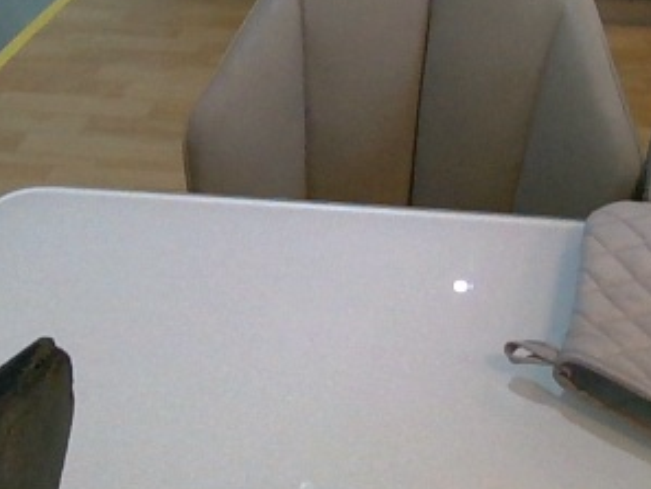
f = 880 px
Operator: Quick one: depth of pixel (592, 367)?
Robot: 22.0 in
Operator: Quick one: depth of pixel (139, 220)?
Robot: 31.3 in
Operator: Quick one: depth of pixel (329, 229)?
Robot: 31.2 in
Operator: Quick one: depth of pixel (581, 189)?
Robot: 34.3 in
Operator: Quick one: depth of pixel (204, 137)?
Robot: 34.0 in
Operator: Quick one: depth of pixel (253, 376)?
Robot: 24.2 in
